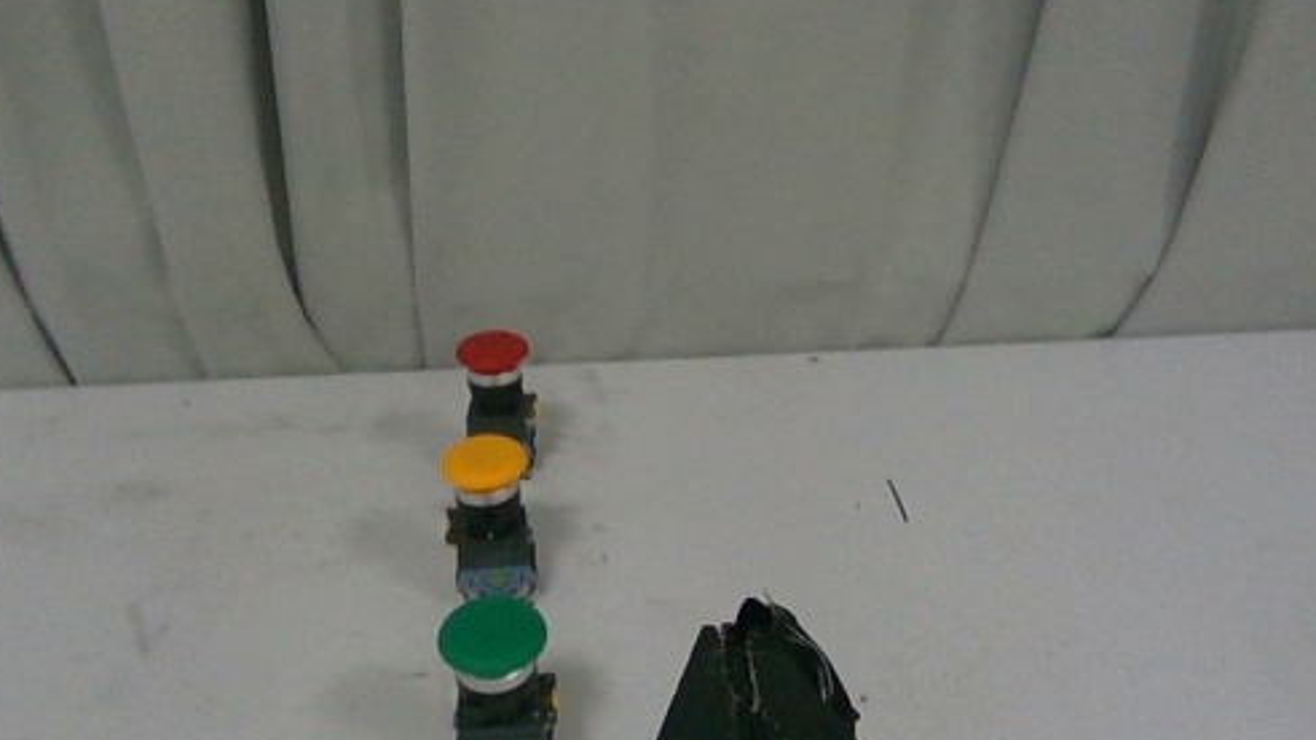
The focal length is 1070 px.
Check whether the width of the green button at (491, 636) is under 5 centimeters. Yep.
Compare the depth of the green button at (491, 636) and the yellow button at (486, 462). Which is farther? The yellow button.
